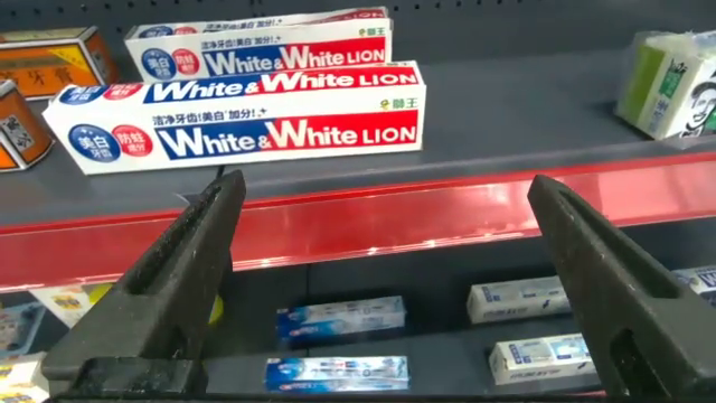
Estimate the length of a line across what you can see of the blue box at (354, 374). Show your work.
Real size ≈ 20.0 cm
Endpoints: (265, 376), (407, 373)
Apparent size = √((407 − 265)² + (376 − 373)²) = 142 px
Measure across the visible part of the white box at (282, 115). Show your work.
Real size ≈ 20.6 cm
Endpoints: (55, 132), (424, 105)
Apparent size = √((424 − 55)² + (132 − 105)²) = 370 px
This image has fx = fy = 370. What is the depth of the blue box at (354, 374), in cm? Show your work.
Distance = focal length × real size / apparent size = 370 × 20.0 / 142 = 52.1 cm
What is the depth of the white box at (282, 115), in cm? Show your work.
Distance = focal length × real size / apparent size = 370 × 20.6 / 370 = 20.6 cm
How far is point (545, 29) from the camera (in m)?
0.368
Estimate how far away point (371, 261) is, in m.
0.677
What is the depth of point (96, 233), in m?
0.200
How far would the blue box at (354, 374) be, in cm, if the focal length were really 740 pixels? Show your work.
Distance = focal length × real size / apparent size = 740 × 20.0 / 142 = 104.2 cm
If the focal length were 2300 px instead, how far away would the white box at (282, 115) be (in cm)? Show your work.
Distance = focal length × real size / apparent size = 2300 × 20.6 / 370 = 128.1 cm
